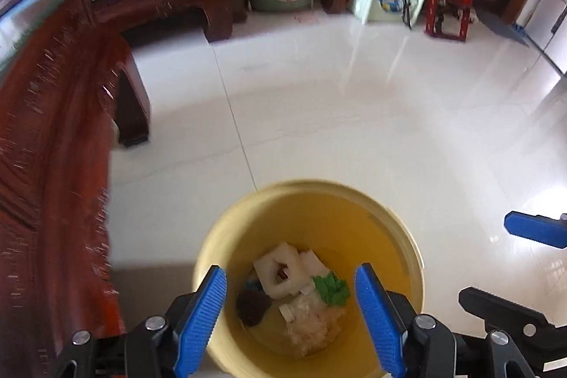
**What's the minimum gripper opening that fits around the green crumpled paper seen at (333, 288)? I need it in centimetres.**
5.8cm.

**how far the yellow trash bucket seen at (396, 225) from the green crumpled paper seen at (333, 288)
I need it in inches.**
8.4in.

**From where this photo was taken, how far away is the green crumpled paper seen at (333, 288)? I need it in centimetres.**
49.4cm.

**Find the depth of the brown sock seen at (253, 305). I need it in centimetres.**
49.9cm.

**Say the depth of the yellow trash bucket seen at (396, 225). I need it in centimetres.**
33.8cm.

